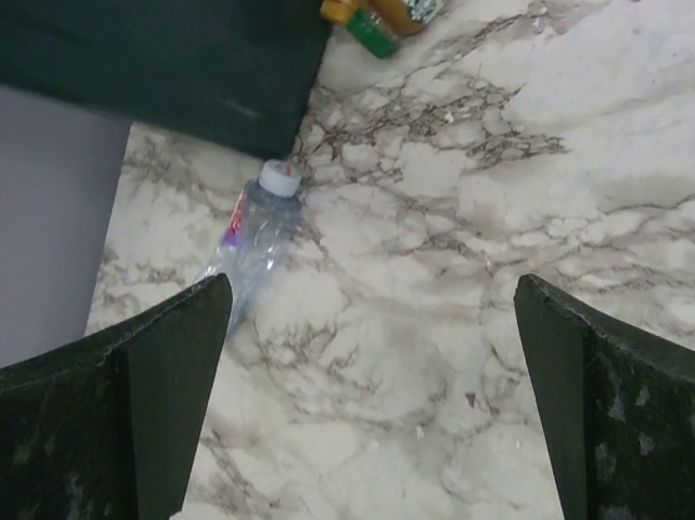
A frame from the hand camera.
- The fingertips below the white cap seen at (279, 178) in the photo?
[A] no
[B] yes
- [B] yes
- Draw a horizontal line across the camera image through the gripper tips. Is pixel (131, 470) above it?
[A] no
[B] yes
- [A] no
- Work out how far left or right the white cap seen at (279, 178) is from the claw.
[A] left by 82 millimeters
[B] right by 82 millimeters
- [A] left by 82 millimeters
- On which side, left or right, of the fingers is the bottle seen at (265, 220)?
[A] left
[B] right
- [A] left
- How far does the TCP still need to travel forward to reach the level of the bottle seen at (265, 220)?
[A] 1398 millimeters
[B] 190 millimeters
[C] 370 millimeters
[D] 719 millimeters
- [B] 190 millimeters
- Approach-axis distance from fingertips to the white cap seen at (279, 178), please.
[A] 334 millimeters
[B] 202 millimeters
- [B] 202 millimeters
